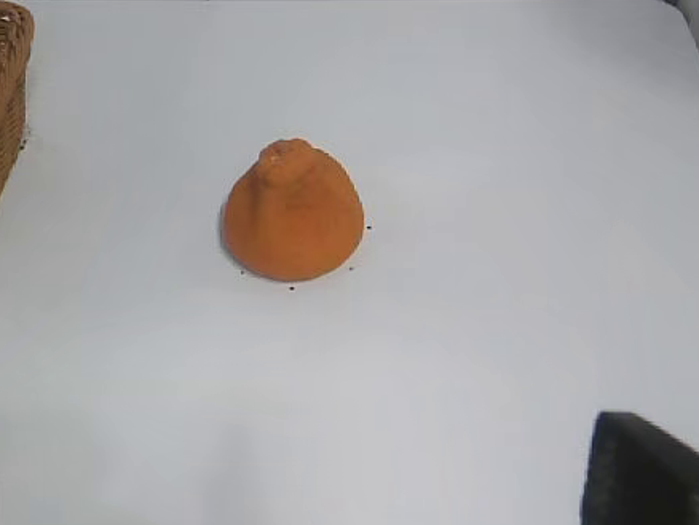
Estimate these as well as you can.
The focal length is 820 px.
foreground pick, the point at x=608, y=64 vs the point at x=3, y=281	The point at x=3, y=281
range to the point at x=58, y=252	19.1 inches
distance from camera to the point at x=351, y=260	19.1 inches
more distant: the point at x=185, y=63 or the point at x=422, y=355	The point at x=185, y=63
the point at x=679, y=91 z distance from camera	23.8 inches
